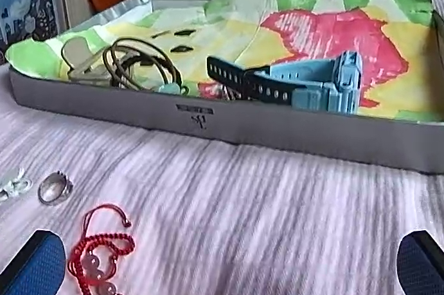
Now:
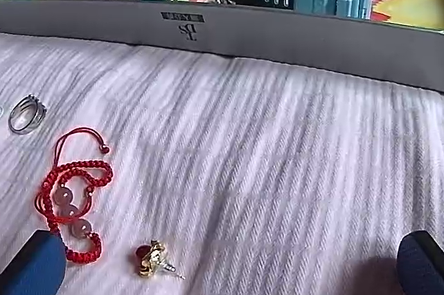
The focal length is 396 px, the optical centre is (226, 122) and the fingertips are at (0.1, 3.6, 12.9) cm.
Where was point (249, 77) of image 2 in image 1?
[252, 163]
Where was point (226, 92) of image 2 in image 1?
[232, 177]
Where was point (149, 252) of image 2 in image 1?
out of view
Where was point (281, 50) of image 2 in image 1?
[280, 139]
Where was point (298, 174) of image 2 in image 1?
[292, 247]
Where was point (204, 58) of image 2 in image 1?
[212, 145]
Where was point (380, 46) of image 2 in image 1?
[365, 135]
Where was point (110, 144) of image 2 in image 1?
[132, 219]
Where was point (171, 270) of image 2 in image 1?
out of view
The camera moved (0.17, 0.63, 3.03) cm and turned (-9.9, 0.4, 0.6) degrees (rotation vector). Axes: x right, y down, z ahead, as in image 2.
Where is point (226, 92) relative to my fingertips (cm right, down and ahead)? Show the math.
Match in image 1: (232, 177)
Lens distortion: too large to triangulate
Estimated depth ≈ 18.0 cm
Right of the camera = (x − centre x) × depth / focal length = (226 − 226) × 18.0 / 396 = 0.0 cm
Down from the camera = (y − centre y) × depth / focal length = (92 − 122) × 18.0 / 396 = -1.4 cm
Offset = (right, down, depth) − fingertips = (0.0, -1.4, 18.0) − (0.1, 3.6, 12.9) = (-0.1, -5.0, 5.1) cm
Would closing now pinch that exact spot? no
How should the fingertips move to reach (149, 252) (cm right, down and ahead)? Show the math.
Match in image 1: out of view, so can't triangulate
Estimated depth ≈ 12.8 cm
Right of the camera ≈ -2.7 cm
Down from the camera ≈ 4.5 cm
Offset = (right, down, depth) − fingertips = (-2.7, 4.5, 12.8) − (0.1, 3.6, 12.9) = (-2.8, 0.9, -0.1) cm
Would closing now pinch that exact spot? maybe
